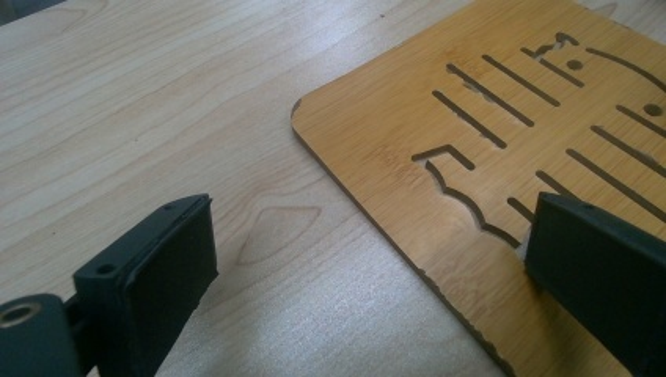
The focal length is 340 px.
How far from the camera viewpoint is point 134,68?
15.4 centimetres

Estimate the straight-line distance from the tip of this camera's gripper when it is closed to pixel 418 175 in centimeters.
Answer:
2.2

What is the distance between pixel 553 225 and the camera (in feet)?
0.250

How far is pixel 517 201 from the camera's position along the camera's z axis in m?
0.108

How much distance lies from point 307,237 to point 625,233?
0.078 m

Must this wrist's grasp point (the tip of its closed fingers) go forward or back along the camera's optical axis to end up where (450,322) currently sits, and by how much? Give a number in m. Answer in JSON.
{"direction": "back", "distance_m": 0.019}

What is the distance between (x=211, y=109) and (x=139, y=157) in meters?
0.033

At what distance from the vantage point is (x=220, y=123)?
135 millimetres

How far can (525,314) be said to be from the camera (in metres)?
0.091

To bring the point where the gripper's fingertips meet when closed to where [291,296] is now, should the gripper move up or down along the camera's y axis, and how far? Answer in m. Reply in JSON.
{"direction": "down", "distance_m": 0.024}

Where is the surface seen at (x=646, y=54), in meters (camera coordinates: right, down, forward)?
(0.125, -0.054, 0.136)

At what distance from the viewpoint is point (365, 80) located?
137 mm

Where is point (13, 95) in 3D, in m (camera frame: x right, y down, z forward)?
(-0.142, -0.041, 0.149)

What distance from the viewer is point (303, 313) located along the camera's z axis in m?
0.098

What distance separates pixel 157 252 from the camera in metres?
0.065

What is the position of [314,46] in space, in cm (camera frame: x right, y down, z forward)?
(-0.9, -6.4, 15.4)

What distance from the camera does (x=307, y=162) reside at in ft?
0.404

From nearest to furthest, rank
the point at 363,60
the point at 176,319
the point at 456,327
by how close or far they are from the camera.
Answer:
the point at 176,319 < the point at 456,327 < the point at 363,60

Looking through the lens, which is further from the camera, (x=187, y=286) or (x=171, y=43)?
(x=171, y=43)

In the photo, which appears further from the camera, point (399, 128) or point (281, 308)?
point (399, 128)

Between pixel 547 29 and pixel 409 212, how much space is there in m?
0.111

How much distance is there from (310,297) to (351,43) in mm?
113

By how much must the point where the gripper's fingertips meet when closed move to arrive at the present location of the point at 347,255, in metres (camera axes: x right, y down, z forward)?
(-0.005, 0.013, -0.008)

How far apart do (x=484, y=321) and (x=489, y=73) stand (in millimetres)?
96

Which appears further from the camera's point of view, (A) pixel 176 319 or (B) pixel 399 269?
(B) pixel 399 269

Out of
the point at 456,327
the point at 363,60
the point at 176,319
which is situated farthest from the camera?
the point at 363,60

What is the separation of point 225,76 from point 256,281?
0.093 meters
